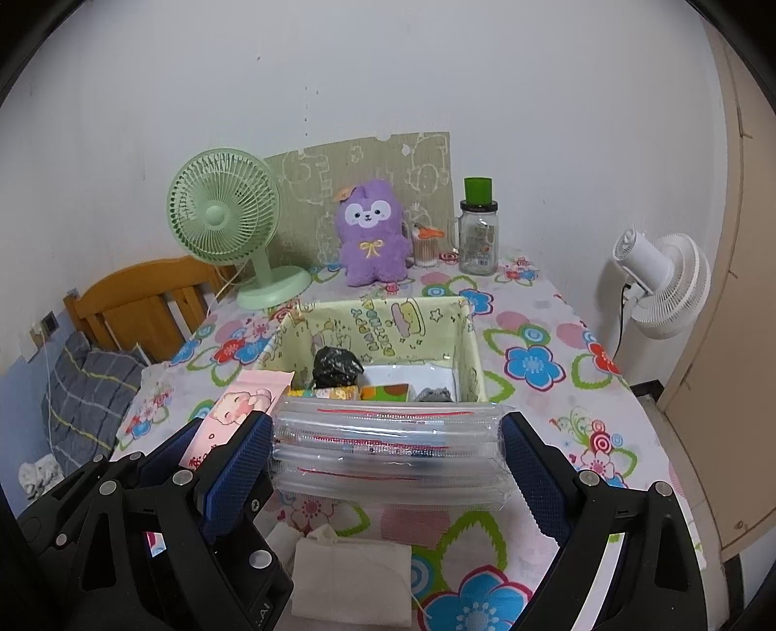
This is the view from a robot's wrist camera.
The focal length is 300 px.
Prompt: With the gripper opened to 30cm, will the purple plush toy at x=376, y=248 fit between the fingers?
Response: yes

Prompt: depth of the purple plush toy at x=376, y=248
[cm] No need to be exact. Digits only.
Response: 54

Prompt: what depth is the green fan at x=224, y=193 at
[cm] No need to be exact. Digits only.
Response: 39

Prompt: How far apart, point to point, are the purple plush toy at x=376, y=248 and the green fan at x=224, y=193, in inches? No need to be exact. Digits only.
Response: 11

